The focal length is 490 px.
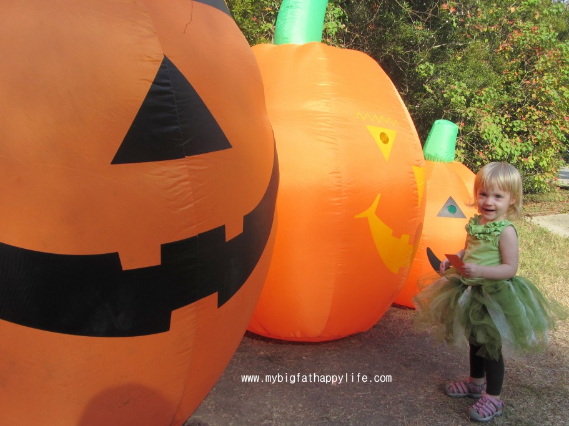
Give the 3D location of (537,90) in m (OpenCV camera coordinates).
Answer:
(4.88, -2.37, 9.31)

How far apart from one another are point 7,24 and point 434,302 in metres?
2.63

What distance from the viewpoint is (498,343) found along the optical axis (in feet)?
9.14

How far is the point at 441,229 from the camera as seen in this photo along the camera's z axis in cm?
436

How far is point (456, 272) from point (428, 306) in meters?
0.29

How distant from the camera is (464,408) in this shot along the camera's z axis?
304cm

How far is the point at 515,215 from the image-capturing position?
2920mm

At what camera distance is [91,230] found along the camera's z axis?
1630 mm

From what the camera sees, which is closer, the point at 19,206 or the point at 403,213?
the point at 19,206

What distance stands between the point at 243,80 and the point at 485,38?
337 inches

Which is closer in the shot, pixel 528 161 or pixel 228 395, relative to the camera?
pixel 228 395

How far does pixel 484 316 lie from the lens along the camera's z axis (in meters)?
2.83

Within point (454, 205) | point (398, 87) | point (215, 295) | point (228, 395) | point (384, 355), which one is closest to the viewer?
point (215, 295)

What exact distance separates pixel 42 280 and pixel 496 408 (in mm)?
2658

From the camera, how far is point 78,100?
5.23 feet

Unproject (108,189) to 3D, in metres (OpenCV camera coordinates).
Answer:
(-0.59, -0.08, 1.64)

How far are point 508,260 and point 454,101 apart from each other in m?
5.75

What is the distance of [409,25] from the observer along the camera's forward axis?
7.96m

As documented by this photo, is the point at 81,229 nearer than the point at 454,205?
Yes

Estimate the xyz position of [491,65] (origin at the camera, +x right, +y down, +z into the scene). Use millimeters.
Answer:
(4104, -2929, 9565)

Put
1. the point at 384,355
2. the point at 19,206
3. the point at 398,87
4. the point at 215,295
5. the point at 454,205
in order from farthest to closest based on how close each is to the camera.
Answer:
the point at 398,87 → the point at 454,205 → the point at 384,355 → the point at 215,295 → the point at 19,206

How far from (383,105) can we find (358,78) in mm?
260

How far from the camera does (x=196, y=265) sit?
1870mm
